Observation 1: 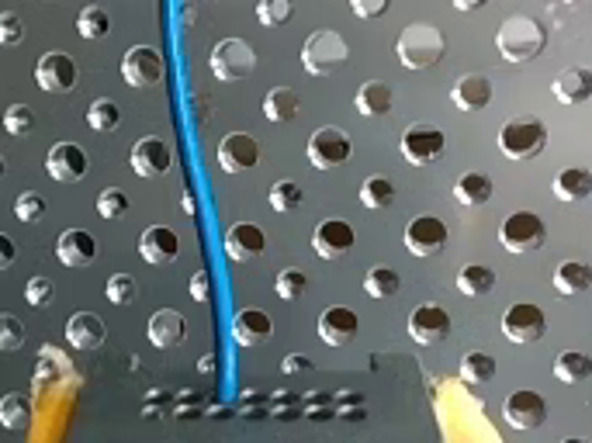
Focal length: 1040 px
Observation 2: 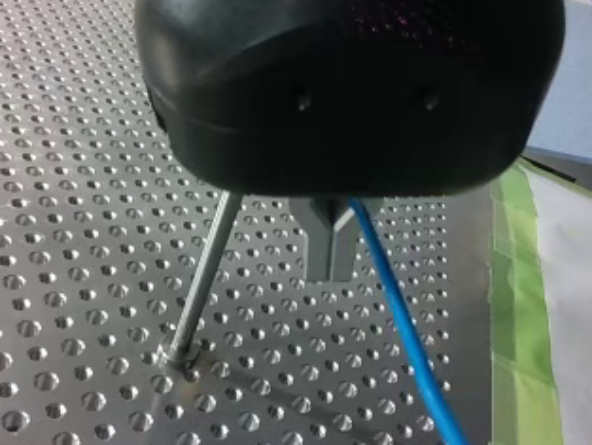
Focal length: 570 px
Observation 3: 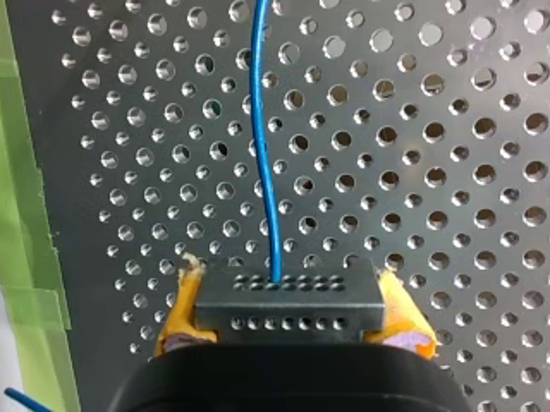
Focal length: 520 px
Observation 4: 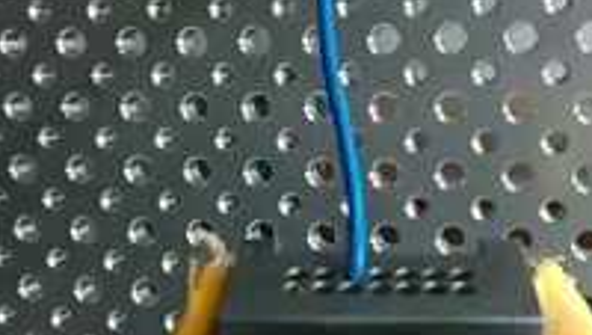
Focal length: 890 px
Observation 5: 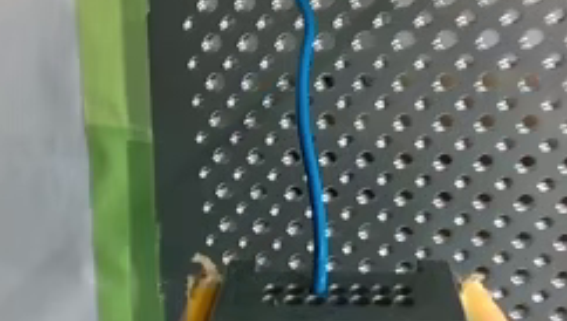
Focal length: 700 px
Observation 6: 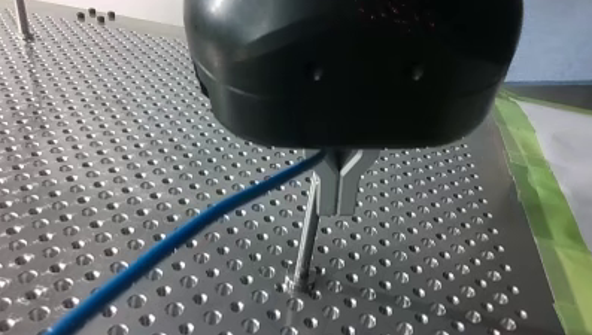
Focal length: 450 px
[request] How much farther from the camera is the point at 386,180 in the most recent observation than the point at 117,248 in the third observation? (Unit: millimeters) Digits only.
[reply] 91
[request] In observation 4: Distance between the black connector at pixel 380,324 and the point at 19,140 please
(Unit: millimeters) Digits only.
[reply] 217
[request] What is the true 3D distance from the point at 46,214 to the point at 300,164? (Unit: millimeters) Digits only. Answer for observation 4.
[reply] 89
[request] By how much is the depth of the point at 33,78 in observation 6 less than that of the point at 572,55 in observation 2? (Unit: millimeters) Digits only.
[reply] 375
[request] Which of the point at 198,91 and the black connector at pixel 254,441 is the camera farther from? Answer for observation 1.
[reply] point at 198,91
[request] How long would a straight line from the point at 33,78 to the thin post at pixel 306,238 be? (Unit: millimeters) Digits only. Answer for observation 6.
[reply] 362
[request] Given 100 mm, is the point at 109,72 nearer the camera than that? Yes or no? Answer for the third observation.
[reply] no
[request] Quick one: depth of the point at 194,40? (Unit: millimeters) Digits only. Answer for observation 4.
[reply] 279
